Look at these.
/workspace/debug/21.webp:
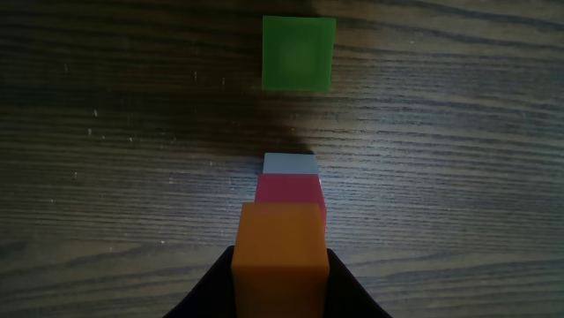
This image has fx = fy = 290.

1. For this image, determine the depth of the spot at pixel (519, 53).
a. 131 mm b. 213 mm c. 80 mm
a
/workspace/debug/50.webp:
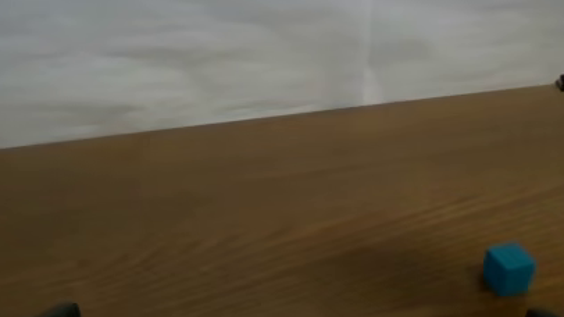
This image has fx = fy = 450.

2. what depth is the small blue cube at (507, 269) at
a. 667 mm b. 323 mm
b
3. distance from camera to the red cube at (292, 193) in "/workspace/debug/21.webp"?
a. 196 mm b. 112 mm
b
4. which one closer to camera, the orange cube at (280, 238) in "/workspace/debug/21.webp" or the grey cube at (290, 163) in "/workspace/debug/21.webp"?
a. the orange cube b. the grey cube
a
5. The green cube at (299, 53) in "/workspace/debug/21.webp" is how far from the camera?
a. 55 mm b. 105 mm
b
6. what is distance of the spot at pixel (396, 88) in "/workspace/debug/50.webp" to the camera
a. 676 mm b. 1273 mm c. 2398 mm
a
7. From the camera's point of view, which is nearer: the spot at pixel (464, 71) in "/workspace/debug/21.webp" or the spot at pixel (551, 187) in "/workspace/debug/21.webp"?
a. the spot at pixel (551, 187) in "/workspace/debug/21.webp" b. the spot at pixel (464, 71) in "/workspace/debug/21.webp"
b
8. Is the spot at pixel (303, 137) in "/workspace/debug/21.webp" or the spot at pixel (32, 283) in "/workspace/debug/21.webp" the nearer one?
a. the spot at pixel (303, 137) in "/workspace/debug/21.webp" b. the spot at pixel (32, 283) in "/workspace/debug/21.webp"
a
